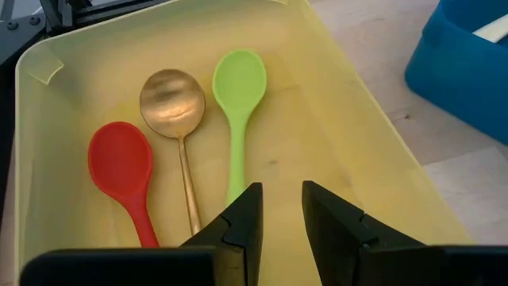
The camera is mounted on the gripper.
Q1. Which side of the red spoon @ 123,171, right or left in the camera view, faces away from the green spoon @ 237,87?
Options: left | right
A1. left

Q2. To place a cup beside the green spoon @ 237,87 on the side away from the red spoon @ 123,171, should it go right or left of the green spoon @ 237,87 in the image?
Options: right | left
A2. right

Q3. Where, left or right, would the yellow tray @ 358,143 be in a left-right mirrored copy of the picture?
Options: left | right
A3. left

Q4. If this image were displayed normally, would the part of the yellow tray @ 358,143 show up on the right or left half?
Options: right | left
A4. right

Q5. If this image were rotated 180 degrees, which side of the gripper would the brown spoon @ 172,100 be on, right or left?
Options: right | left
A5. right

